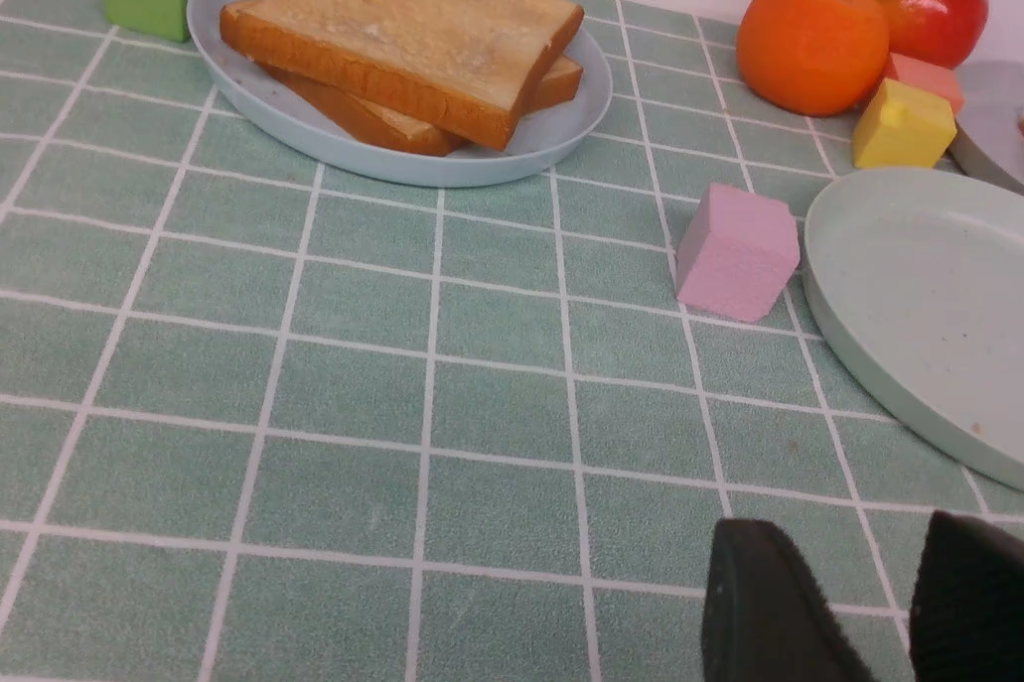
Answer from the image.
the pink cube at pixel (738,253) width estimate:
4 cm
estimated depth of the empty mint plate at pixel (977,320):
37 cm
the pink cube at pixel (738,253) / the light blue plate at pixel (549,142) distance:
11 cm
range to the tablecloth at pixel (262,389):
27 cm
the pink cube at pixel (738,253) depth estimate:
32 cm
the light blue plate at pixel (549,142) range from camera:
39 cm
